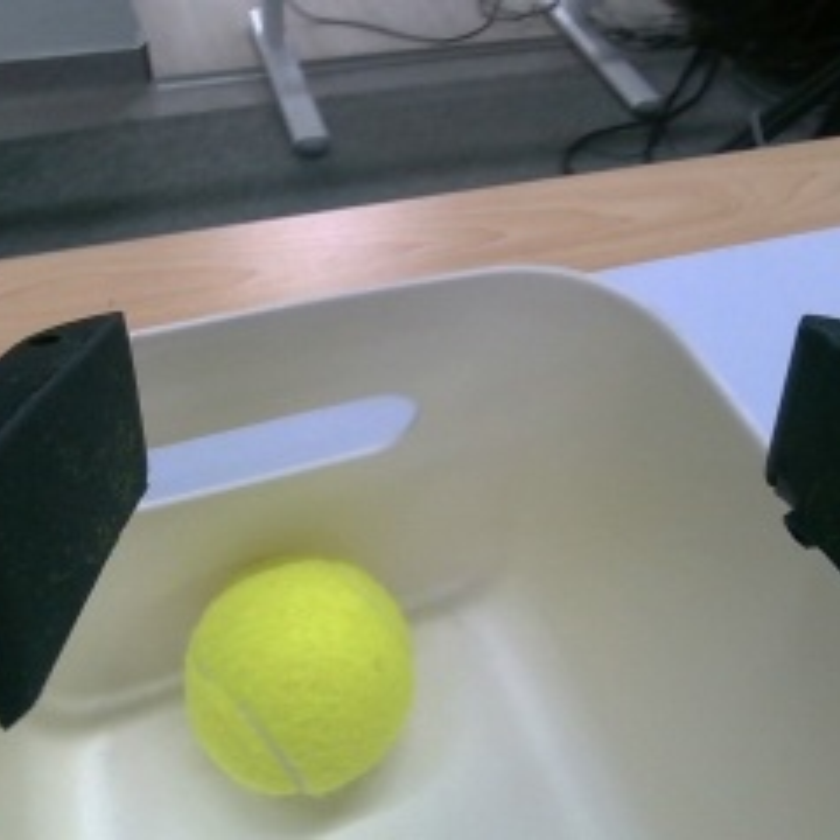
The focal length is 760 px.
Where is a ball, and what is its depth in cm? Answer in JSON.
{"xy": [302, 677], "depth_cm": 20.5}
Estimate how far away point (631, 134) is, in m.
1.670
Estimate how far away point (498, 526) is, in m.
0.254
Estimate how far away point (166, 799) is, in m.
0.231
